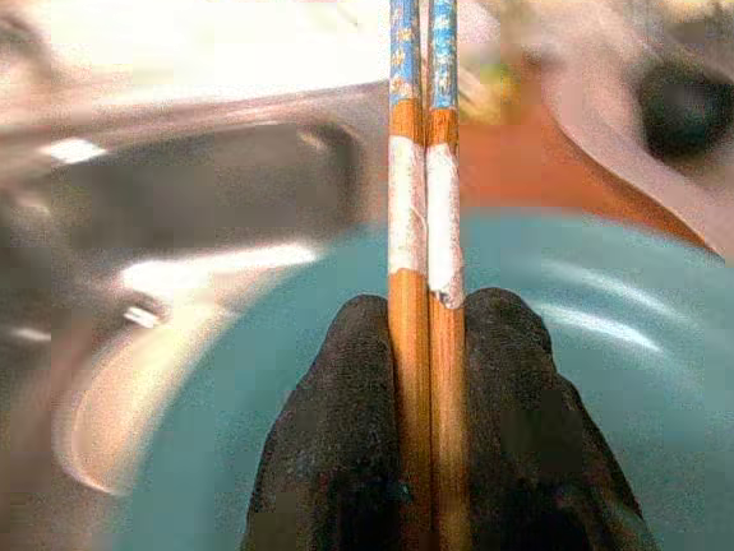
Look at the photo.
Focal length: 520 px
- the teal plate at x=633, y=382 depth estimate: 7.0 inches
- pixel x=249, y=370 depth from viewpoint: 7.3 inches
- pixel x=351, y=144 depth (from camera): 15.2 inches
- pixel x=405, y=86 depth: 4.0 inches
